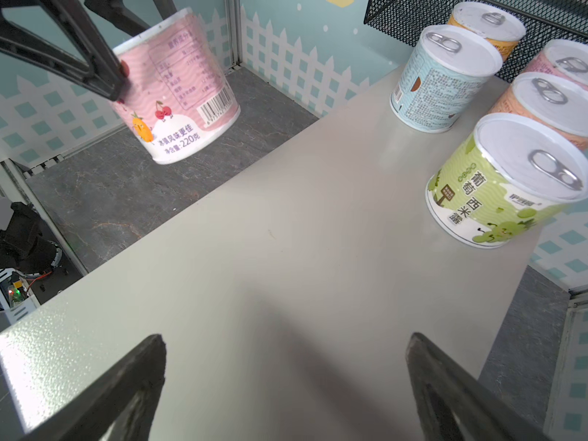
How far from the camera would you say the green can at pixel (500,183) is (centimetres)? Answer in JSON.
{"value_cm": 15.9}

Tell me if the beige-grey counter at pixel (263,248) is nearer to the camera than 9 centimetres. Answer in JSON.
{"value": false}

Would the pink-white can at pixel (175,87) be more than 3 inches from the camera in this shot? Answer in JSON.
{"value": true}

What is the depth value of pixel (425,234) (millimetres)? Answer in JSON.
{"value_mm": 202}

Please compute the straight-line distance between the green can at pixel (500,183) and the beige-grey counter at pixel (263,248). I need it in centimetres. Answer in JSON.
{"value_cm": 15.9}

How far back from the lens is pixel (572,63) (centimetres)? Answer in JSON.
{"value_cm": 23.6}

